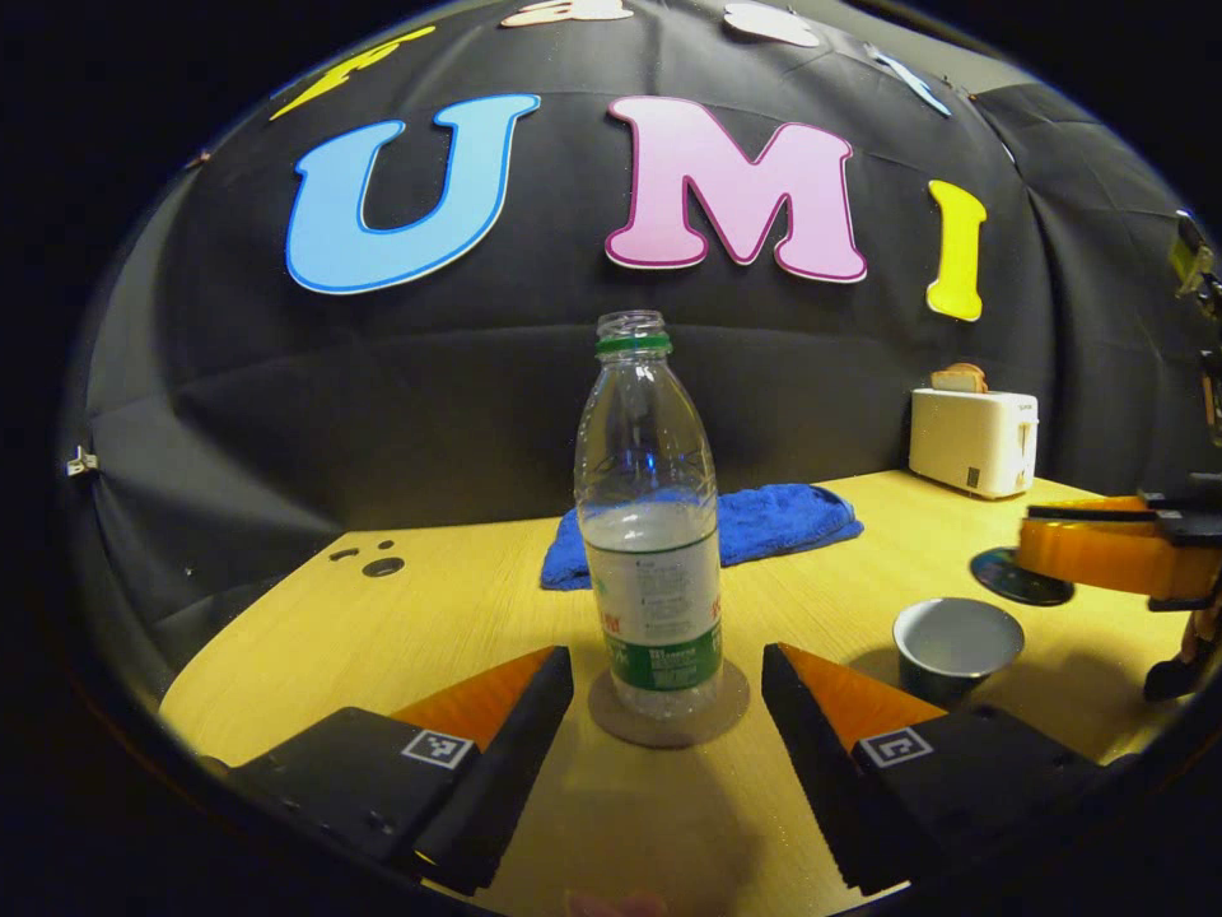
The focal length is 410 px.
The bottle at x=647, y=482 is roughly 5.1 centimeters across.
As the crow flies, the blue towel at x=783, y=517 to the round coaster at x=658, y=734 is 30.3 centimeters.
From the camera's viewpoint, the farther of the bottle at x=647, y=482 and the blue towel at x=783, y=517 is the blue towel.
